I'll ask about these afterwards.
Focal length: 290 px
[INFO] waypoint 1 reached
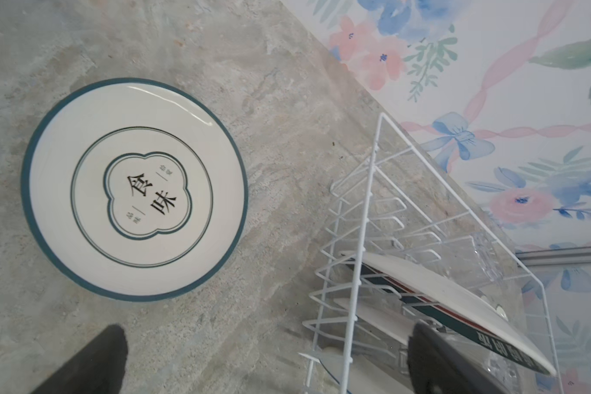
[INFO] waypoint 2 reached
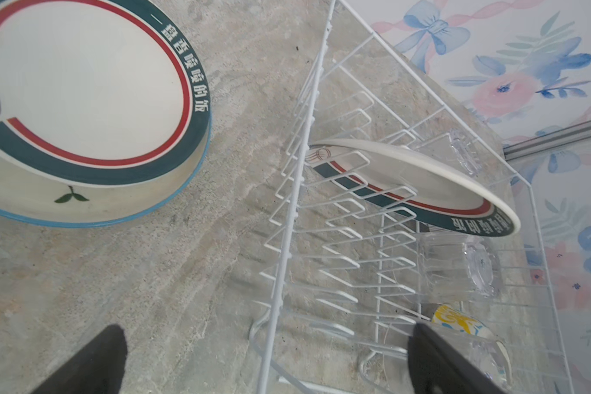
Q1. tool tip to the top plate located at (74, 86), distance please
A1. 23.1 cm

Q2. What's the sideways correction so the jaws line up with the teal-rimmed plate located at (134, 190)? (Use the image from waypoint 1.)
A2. 11.3 cm to the left

